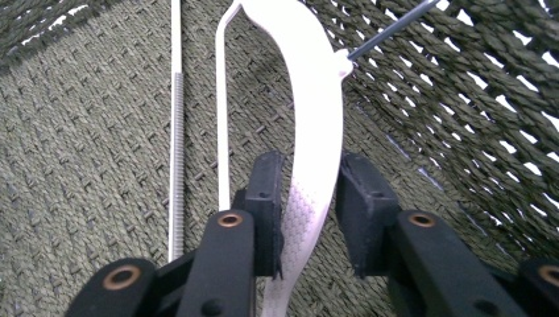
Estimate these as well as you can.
(1) How much further from the camera does the point at (226, 74) appear to be than the point at (520, 52) in cm? Just the number.
Solution: 12.1
(2) I'd like the distance from the camera to the basket floor at (79, 165). [cm] Just the number.
Solution: 19.5
(3) Which one is deeper in the image, the thin ridged metal rod at (176, 132) or the point at (377, 78)?
Solution: thin ridged metal rod at (176, 132)
(4) How much distance separates the camera from the point at (116, 16) in cm? Just the number.
Solution: 23.4
